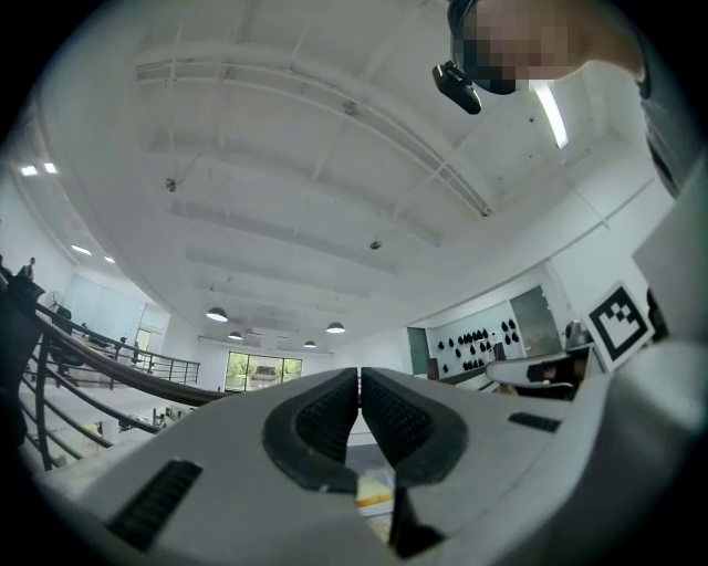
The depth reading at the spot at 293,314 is 6.13 m.
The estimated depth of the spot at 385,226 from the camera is 3.21 m.
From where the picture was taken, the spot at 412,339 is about 4.66 m away.
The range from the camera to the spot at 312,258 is 3.97 m.
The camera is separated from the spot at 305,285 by 4.71 m.
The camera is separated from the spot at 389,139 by 1.61 m.
